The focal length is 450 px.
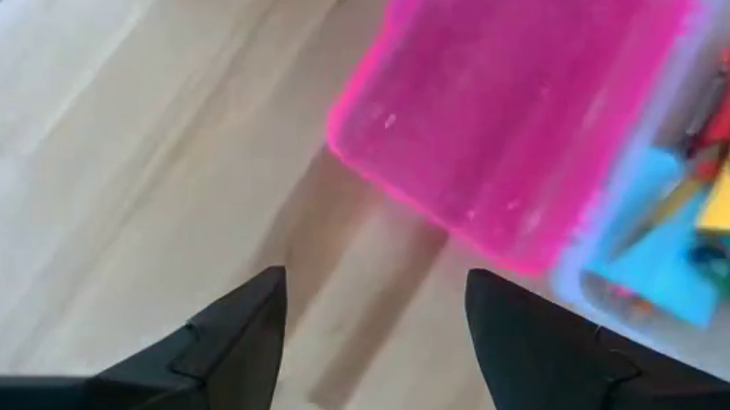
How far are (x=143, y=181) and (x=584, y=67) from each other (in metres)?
0.270

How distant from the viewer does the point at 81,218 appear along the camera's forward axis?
24.3 centimetres

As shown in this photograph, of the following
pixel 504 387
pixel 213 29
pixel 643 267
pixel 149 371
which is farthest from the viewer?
pixel 213 29

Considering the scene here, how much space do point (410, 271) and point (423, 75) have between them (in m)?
0.116

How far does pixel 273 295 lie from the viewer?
3.48 inches

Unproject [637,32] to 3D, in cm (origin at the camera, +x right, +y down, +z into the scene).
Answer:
(16.8, -10.7, 28.6)

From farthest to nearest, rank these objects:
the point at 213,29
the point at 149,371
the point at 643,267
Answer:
the point at 213,29 > the point at 643,267 > the point at 149,371

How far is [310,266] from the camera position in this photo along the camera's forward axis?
0.248m

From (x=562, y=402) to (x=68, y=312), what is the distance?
0.253 m

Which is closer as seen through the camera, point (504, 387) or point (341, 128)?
point (504, 387)

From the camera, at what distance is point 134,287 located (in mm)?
239

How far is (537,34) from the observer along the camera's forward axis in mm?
282

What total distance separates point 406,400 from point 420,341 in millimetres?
32

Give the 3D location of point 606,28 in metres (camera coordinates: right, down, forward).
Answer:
(0.149, -0.109, 0.285)

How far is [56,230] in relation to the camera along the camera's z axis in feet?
0.790

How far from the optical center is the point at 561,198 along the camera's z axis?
0.265m

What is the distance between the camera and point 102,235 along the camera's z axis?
0.795 feet

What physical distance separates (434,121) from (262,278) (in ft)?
0.633

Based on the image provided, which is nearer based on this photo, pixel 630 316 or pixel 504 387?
pixel 504 387

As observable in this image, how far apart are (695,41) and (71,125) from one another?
380 mm

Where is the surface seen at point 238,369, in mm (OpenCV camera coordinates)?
(-20, 26, 69)

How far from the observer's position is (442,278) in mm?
253
